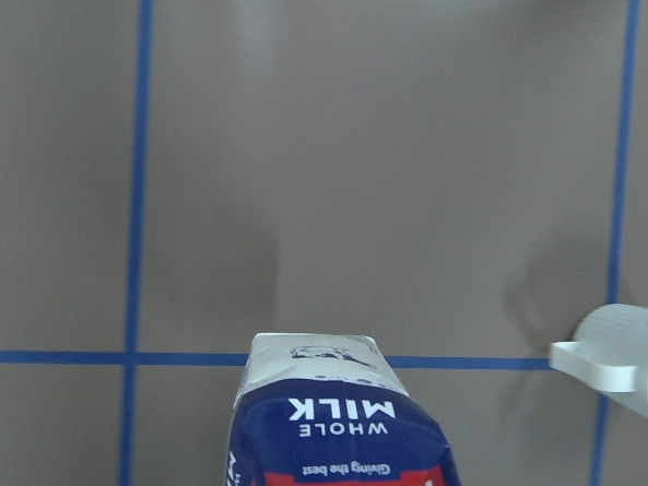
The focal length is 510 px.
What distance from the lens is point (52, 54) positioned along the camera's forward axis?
1.232 ft

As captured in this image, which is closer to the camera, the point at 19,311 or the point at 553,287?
the point at 19,311

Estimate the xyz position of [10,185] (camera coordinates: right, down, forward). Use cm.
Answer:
(-23.4, -4.3, 37.5)

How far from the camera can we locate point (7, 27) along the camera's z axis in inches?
14.60

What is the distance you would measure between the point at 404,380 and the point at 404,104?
0.739 feet

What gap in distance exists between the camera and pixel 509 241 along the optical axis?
427mm

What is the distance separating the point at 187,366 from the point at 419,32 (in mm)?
323

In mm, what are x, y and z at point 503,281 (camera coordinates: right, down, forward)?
(150, 32, 427)

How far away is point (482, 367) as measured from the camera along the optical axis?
0.428 meters

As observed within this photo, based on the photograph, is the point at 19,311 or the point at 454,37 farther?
the point at 454,37

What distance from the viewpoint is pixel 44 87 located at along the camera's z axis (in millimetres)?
376

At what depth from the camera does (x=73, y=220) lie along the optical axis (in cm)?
38.2

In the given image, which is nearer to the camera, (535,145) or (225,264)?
(225,264)

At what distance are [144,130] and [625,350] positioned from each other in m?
0.390

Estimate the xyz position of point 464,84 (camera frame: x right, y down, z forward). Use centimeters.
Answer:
(11.4, -12.8, 41.5)

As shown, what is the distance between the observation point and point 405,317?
0.418 metres

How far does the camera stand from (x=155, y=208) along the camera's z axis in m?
0.389

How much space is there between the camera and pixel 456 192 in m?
0.419

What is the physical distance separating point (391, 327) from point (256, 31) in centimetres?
25.7

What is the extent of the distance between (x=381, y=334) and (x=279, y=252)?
10.8 centimetres

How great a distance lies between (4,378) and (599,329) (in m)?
0.466
